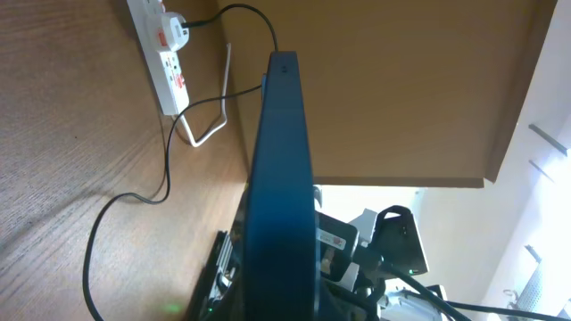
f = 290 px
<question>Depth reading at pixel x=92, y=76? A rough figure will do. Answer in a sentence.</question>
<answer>The depth is 0.33 m.</answer>
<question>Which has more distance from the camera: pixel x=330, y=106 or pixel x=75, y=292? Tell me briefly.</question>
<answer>Pixel x=330, y=106, by depth.</answer>
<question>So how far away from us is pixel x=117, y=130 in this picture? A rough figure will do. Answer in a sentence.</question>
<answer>Its depth is about 0.36 m.</answer>
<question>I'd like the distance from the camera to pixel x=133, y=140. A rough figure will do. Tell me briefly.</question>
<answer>Maybe 0.40 m.</answer>
